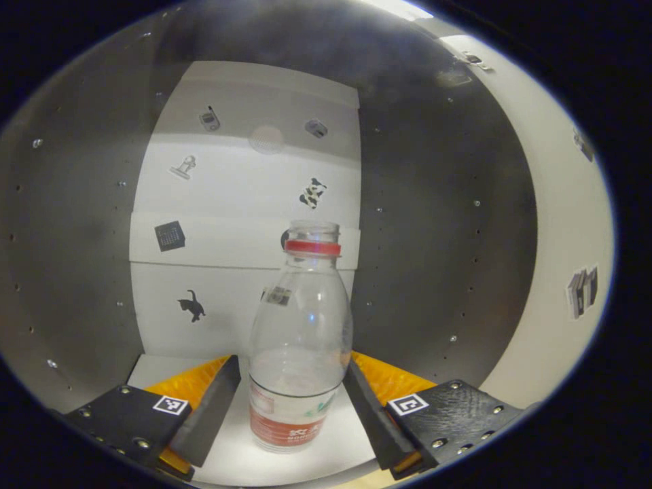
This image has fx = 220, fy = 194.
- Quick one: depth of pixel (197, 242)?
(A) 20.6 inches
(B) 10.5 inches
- (B) 10.5 inches
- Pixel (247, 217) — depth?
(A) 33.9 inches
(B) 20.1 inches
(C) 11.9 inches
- (C) 11.9 inches
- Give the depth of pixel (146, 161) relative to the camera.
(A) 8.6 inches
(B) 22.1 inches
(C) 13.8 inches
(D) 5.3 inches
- (A) 8.6 inches
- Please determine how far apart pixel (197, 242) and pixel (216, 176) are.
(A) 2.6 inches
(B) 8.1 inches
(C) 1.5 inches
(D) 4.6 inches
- (D) 4.6 inches
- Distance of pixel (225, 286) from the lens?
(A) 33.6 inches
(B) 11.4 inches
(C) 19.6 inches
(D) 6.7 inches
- (B) 11.4 inches
